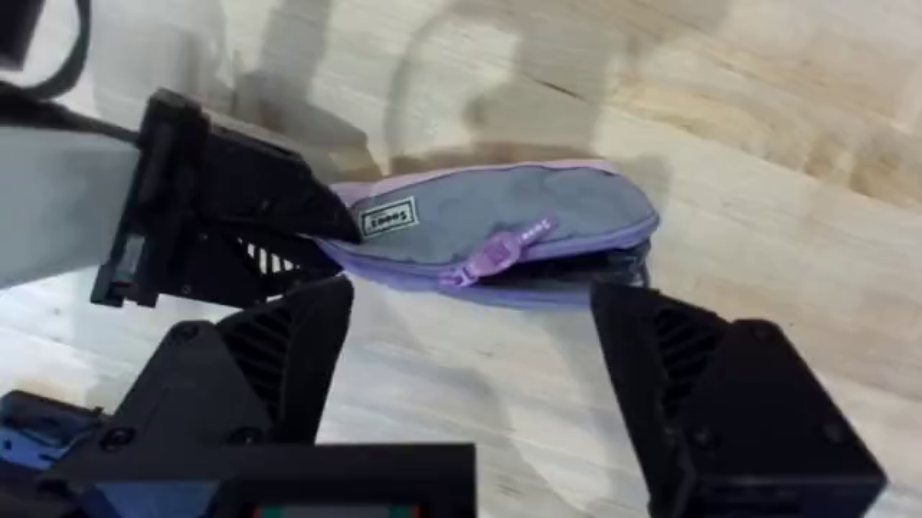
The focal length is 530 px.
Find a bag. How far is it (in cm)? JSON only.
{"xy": [491, 235], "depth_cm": 29.6}
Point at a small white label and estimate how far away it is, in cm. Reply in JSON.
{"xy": [392, 216], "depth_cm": 33.4}
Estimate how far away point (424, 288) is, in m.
0.302
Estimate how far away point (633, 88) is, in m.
0.353
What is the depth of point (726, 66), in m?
0.346
